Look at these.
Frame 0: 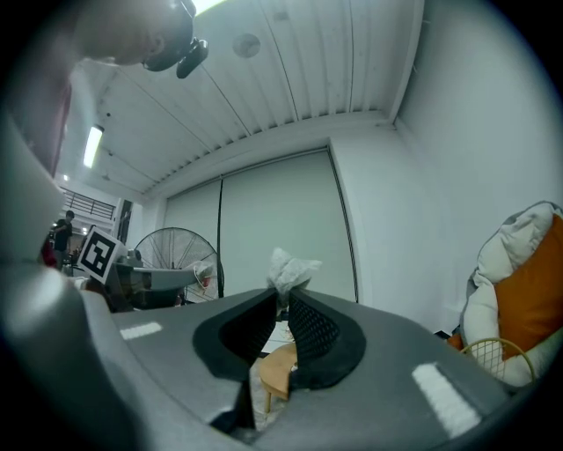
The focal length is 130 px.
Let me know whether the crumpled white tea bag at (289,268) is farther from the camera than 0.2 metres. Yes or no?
no

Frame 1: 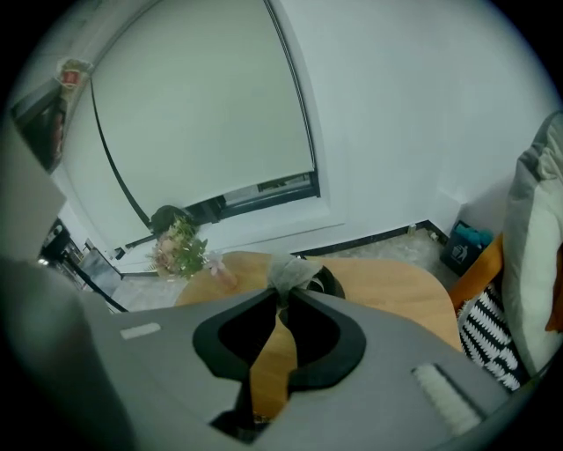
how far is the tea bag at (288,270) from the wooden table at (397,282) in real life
~0.41 metres

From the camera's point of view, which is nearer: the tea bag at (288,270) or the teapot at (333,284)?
the tea bag

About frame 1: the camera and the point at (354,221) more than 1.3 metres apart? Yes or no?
no

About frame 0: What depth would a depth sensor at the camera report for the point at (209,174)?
~2.05 metres

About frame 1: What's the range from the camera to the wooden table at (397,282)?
~0.30 metres

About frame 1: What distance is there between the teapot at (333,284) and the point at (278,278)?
~0.12 metres

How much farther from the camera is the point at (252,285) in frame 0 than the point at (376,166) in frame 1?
0.93 metres

